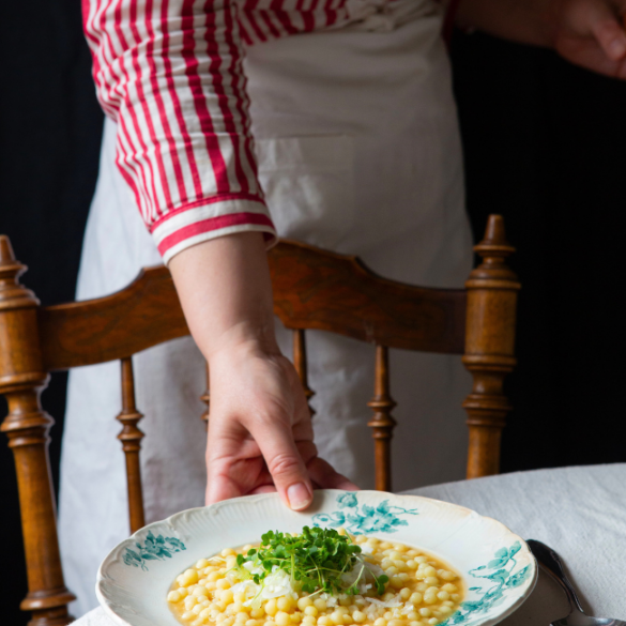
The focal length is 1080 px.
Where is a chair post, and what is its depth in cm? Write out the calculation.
Pixel: (490, 348)
Edge pixels: (484, 474), (497, 215)
Size in pixels = sqrt((497 - 484)**2 + (474 - 215)**2) = 259 px
Real size ~ 24.4 cm
Depth = focal length * real size / size in pixels = 1080 * 24.4 / 259 = 101.7 cm
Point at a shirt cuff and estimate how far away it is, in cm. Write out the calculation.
Pixel: (211, 223)
Edge pixels: (152, 234), (268, 212)
Size in pixels = sqrt((268 - 152)**2 + (234 - 212)**2) = 118 px
Real size ~ 9.6 cm
Depth = focal length * real size / size in pixels = 1080 * 9.6 / 118 = 87.9 cm
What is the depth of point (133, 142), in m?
0.932
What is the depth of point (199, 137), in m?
0.904
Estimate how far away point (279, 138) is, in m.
1.129
